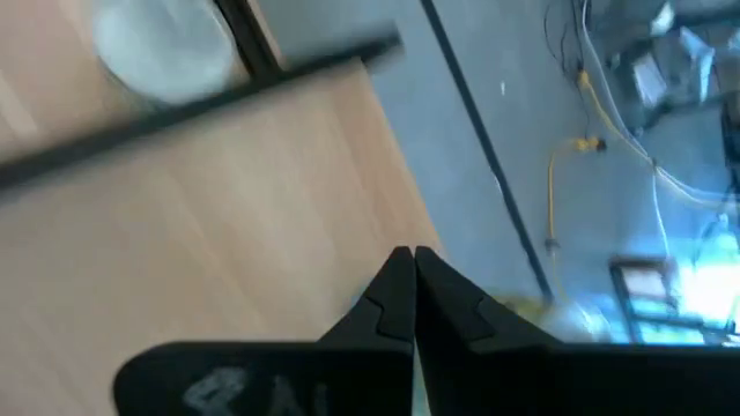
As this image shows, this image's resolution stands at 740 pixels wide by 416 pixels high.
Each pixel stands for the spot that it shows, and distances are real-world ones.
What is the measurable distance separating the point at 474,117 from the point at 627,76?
58.89 inches

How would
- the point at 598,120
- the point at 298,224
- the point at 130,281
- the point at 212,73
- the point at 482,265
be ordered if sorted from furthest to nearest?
1. the point at 598,120
2. the point at 482,265
3. the point at 212,73
4. the point at 298,224
5. the point at 130,281

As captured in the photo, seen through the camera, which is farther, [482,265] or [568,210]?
[568,210]

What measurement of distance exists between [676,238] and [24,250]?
3.696 m

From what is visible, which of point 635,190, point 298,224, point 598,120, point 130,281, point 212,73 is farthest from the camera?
point 635,190

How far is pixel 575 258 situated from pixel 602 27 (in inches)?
58.59

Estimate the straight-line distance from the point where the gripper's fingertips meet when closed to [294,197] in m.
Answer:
0.085

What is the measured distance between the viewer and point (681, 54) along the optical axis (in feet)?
9.530

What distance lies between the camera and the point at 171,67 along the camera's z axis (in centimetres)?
20.0

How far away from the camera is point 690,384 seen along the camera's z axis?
0.035 m

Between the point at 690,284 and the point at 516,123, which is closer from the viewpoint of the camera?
the point at 516,123

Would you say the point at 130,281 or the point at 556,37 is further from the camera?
the point at 556,37

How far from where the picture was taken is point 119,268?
0.138 meters

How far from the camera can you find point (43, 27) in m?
0.244

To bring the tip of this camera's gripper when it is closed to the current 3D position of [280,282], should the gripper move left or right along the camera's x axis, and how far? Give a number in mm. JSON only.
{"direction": "left", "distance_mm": 52}

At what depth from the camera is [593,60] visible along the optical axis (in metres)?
2.331

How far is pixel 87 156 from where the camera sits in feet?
0.361

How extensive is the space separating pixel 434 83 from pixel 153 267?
1548 mm

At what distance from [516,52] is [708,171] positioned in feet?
8.769

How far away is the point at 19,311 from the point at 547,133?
216.4 cm

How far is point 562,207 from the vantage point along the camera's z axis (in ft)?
6.750

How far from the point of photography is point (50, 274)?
24.0cm

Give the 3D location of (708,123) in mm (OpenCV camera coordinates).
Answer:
(3009, -740, 3335)

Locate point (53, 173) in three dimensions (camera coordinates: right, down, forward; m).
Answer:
(-0.090, -0.009, 0.106)

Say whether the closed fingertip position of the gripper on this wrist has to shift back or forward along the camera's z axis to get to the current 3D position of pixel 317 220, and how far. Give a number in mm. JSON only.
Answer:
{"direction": "forward", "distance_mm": 74}

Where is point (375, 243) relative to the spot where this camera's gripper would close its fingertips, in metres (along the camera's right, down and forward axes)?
(-0.008, 0.001, 0.091)

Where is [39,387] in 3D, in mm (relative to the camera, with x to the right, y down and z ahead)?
(-207, 113, 234)
